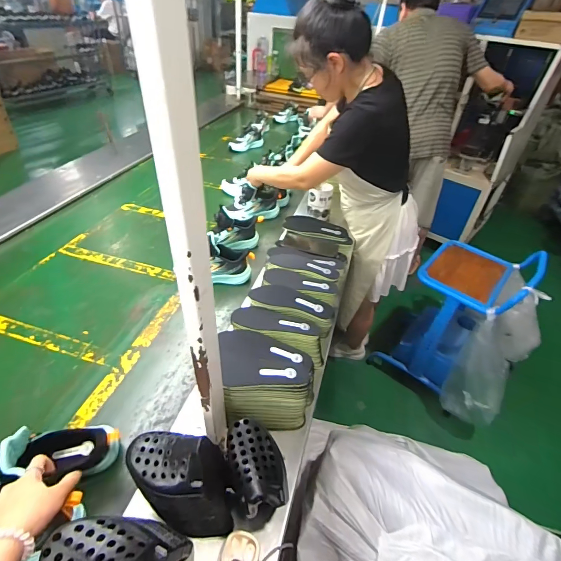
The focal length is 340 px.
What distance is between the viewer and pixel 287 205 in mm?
1341

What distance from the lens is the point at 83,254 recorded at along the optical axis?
100.6 centimetres

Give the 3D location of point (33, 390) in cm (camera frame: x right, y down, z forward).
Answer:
(-49.3, 21.9, 68.3)

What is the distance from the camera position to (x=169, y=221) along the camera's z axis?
0.993 ft

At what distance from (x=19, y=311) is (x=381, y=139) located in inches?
40.96

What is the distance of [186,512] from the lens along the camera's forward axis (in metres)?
0.453

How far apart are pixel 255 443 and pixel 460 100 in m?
2.148

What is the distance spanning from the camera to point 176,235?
0.310 meters

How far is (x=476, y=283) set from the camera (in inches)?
48.75

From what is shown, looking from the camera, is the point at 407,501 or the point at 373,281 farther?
the point at 373,281

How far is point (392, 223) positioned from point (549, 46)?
1.472 m

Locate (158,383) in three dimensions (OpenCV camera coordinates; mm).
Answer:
(-252, 212, 706)

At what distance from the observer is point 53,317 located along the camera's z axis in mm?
819

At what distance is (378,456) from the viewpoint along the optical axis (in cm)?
74.8

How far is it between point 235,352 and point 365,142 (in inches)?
27.15

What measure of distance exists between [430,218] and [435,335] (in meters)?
0.814

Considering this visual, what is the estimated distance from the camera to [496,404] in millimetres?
1243

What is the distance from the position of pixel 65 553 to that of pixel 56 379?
1.399 ft

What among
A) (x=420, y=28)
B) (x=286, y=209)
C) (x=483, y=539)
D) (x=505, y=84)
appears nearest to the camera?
(x=483, y=539)

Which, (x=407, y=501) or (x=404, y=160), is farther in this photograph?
(x=404, y=160)

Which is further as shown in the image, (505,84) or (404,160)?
(505,84)

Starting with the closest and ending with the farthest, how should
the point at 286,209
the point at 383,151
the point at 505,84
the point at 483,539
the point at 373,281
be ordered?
the point at 483,539, the point at 383,151, the point at 373,281, the point at 286,209, the point at 505,84

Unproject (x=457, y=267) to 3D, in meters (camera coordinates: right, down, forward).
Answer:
(0.679, -0.050, 1.315)
